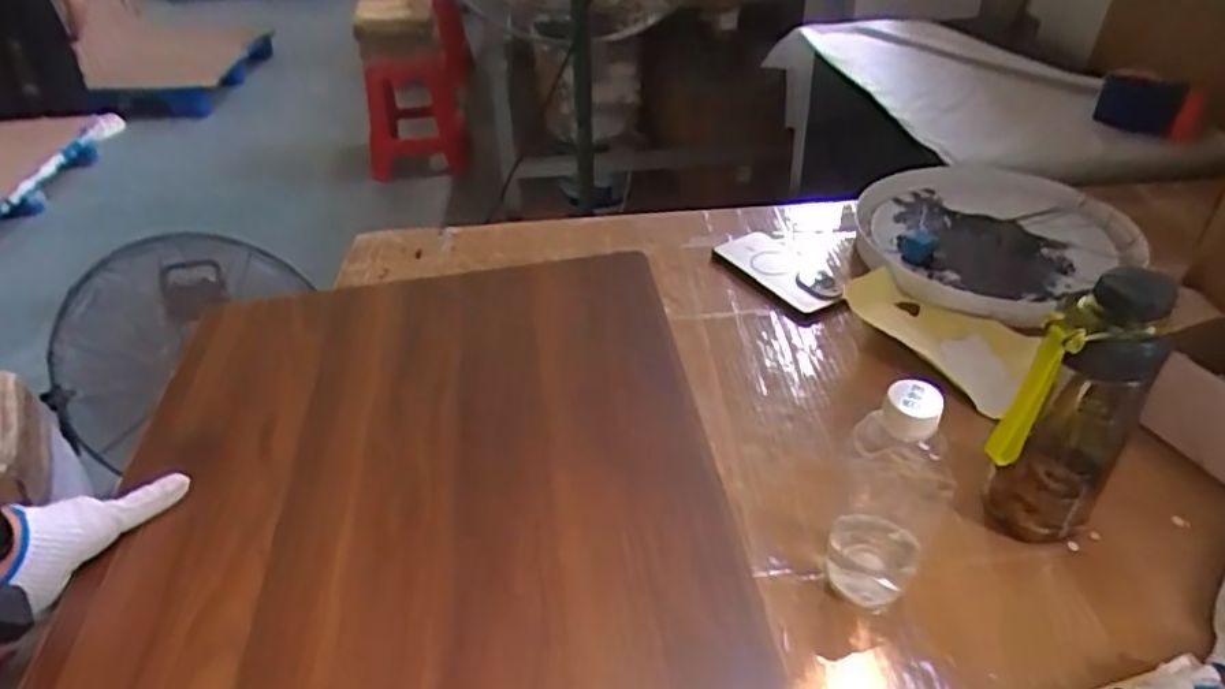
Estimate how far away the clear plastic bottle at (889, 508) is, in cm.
52.1
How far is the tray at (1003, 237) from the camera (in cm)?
90.7
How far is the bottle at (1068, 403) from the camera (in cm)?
54.3
